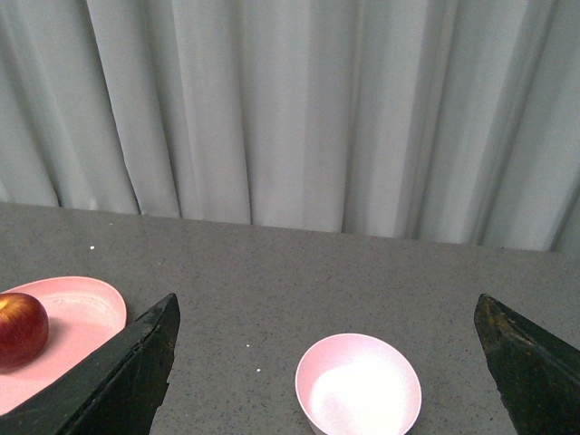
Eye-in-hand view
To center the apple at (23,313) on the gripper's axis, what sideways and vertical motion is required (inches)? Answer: 12.4 in left / 8.9 in down.
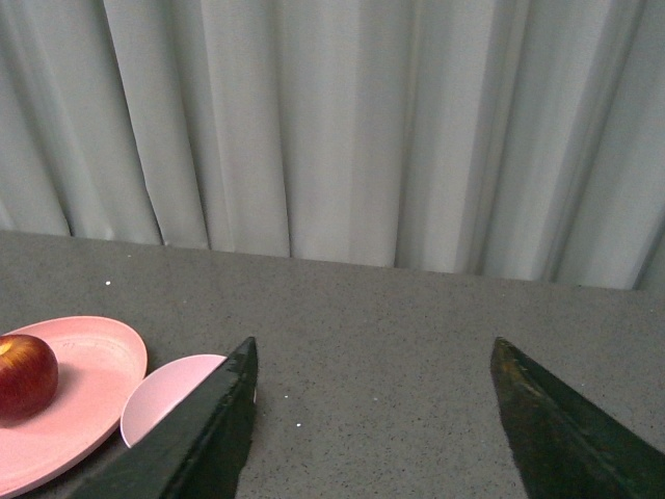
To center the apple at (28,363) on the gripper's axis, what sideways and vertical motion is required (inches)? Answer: 12.2 in left / 8.9 in down.
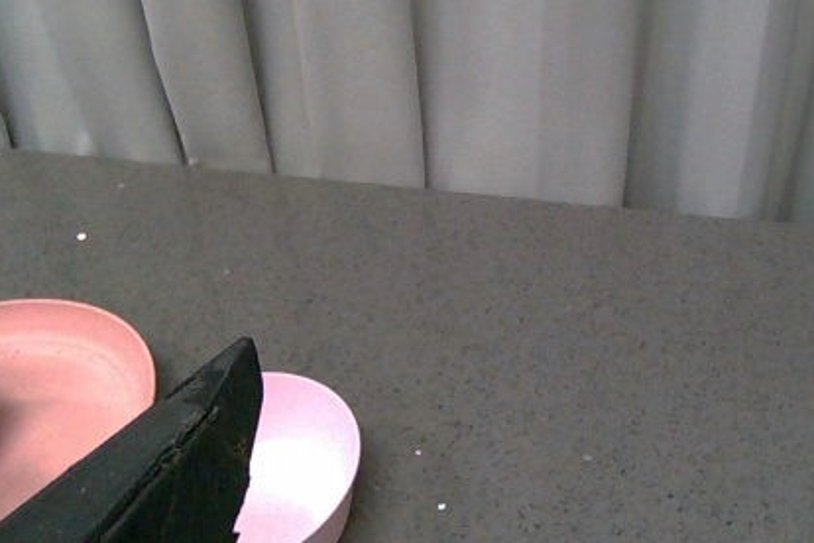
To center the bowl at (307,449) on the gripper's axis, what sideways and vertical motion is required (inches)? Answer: 4.6 in left / 10.9 in down.
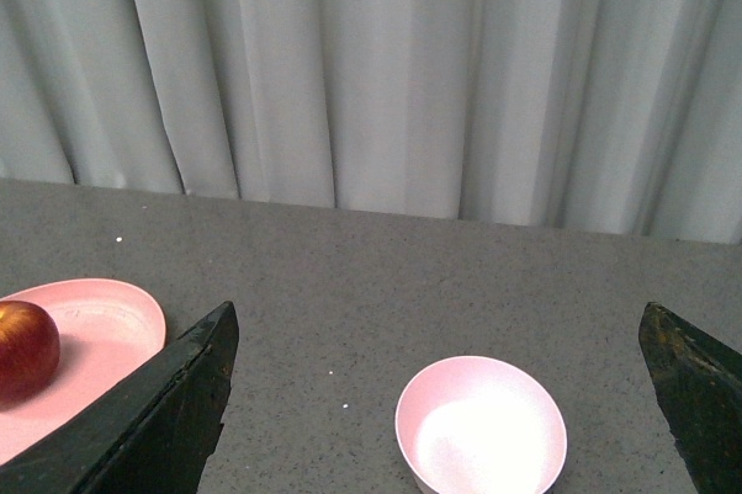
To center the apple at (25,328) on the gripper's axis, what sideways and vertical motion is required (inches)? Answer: 12.4 in left / 8.9 in down.
